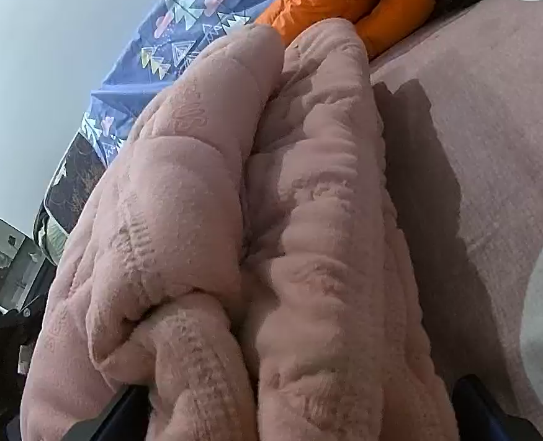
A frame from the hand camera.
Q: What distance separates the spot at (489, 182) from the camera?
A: 10.9 centimetres
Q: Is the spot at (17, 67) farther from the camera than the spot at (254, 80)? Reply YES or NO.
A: YES
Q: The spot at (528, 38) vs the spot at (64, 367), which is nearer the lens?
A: the spot at (64, 367)
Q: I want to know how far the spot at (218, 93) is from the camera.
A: 12.7 centimetres
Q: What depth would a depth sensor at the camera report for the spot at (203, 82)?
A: 12.8 centimetres
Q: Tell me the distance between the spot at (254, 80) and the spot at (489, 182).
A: 9.2 centimetres
